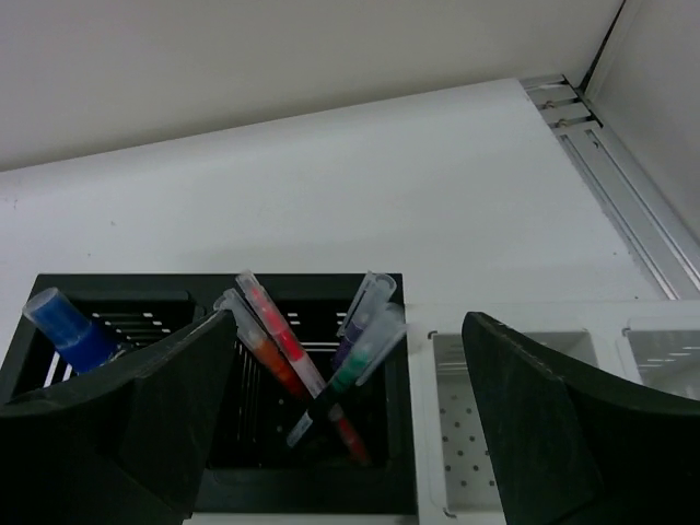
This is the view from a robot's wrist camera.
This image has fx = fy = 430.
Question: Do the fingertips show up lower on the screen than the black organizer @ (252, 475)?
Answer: no

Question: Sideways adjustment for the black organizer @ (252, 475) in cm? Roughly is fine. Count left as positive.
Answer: 4

